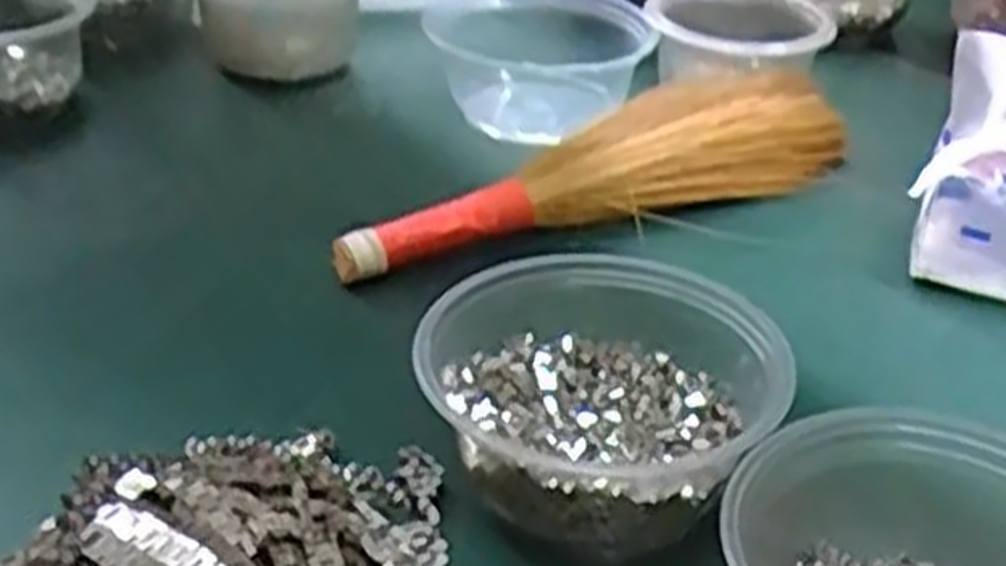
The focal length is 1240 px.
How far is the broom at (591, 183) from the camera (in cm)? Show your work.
Edge pixels: (332, 244), (846, 135)
Physical span ≈ 27.9 cm
Apparent span = √((846 − 332)² + (244 − 135)²) = 525 px
Depth = focal length × physical span / apparent span = 1240 × 27.9 / 525 = 65.9 cm
